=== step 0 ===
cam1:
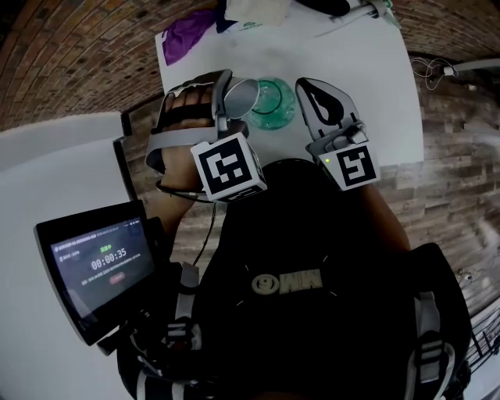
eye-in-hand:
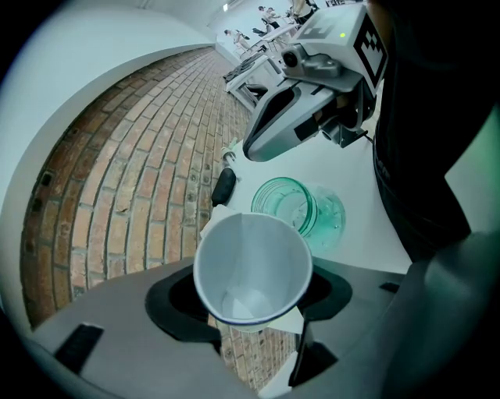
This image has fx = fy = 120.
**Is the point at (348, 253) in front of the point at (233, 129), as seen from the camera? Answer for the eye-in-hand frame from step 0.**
Yes.

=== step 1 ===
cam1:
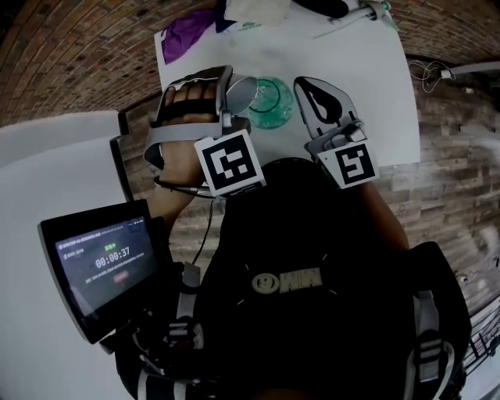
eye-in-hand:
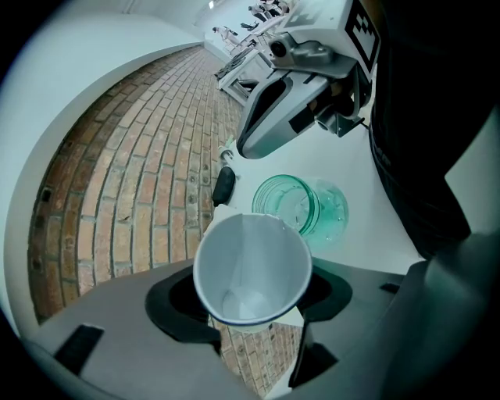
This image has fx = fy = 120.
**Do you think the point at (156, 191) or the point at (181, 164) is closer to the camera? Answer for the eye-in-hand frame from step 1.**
The point at (156, 191).

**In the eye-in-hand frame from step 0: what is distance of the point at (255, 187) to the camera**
0.452 meters.

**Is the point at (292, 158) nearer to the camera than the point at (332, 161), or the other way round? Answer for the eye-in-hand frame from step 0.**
The point at (332, 161).

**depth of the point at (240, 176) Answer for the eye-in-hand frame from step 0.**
0.520 meters.

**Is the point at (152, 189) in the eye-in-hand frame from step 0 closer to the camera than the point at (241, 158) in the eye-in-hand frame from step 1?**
Yes.

